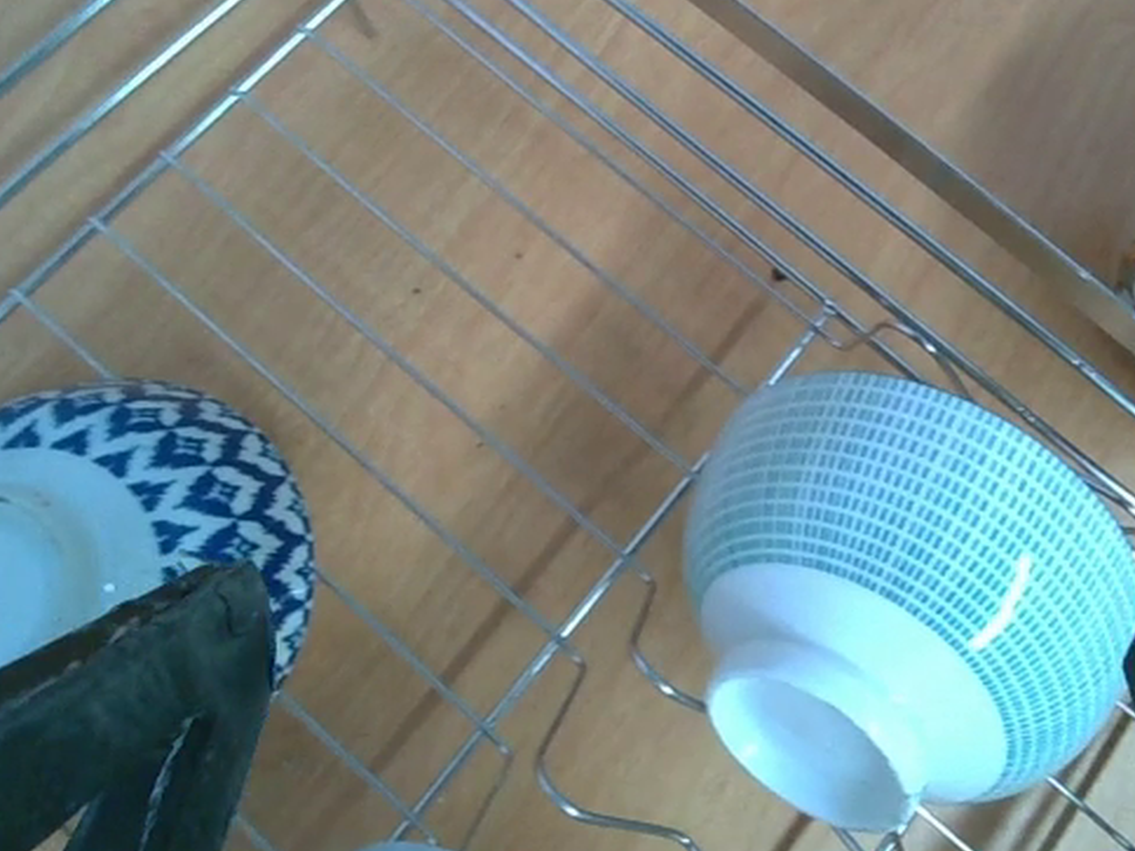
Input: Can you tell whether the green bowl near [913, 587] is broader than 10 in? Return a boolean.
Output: false
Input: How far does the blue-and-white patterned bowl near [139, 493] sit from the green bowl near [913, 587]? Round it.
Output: 7 in
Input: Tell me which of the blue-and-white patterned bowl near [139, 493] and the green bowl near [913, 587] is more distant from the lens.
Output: the blue-and-white patterned bowl
